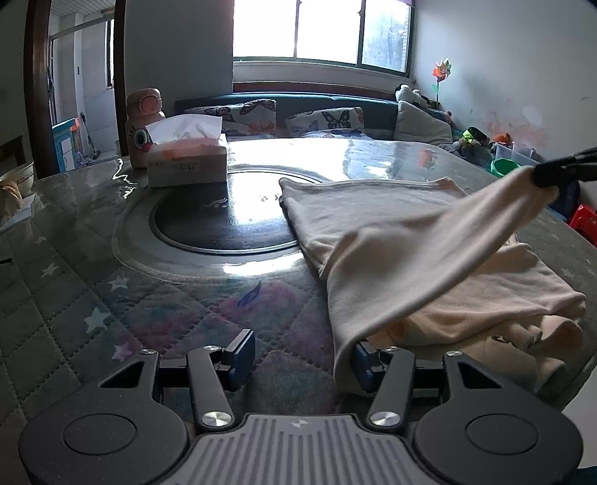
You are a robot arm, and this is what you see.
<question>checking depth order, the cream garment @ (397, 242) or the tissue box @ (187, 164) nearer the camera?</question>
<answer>The cream garment is closer.</answer>
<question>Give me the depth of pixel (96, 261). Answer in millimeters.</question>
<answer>About 237 mm from the camera.</answer>
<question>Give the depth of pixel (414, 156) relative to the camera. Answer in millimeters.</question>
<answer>Close to 615 mm.</answer>
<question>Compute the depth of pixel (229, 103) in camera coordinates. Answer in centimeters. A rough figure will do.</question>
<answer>Its depth is about 176 cm.</answer>
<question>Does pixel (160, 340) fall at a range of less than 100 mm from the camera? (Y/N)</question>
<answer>N.</answer>
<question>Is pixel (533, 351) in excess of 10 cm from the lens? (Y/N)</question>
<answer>Y.</answer>
